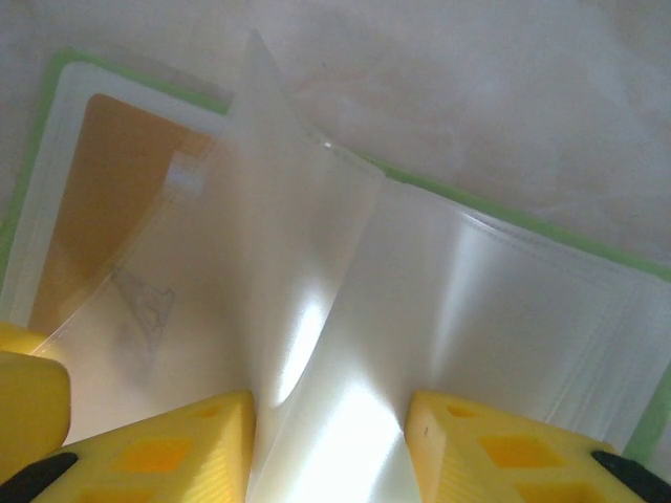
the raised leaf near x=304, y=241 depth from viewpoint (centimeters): 8.7
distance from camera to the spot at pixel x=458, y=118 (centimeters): 8.6
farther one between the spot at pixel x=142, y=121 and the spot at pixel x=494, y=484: spot at pixel x=142, y=121
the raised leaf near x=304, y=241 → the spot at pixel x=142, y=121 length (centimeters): 5.0
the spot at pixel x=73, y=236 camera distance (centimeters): 10.3
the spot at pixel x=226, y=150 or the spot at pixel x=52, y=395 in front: spot at pixel x=52, y=395
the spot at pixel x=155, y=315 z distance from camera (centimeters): 9.6
